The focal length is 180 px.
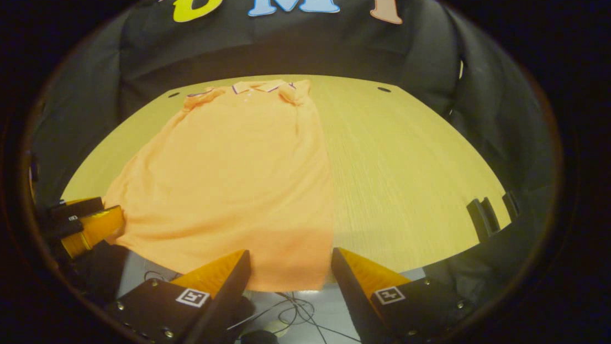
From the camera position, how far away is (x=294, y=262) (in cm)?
13.7

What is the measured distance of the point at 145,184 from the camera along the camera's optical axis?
174 millimetres

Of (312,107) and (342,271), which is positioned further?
(312,107)

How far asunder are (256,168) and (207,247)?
12.5 centimetres

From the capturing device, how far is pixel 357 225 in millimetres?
168

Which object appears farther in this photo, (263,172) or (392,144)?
(392,144)

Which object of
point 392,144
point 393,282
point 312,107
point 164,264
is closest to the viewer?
point 393,282

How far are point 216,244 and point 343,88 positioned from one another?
0.575 meters

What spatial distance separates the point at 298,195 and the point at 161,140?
0.290 meters

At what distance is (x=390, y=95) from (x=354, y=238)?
0.584m

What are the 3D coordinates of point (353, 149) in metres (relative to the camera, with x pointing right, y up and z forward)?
(0.074, 0.040, 0.263)

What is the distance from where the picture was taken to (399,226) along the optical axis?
167 millimetres

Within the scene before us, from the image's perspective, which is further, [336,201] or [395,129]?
[395,129]

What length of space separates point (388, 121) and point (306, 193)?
29.1cm

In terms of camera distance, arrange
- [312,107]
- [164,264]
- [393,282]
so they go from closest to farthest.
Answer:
[393,282] → [164,264] → [312,107]

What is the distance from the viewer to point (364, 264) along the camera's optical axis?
0.109 metres

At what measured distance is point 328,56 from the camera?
0.566 meters

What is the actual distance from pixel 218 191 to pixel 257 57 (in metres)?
0.673

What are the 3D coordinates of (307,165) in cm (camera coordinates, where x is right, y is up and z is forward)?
(0.3, 0.9, 22.8)

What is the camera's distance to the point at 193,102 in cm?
33.7

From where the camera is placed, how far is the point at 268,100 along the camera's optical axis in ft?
1.270

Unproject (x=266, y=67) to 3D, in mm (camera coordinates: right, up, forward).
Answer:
(-149, 498, 600)

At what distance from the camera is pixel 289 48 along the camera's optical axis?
533mm
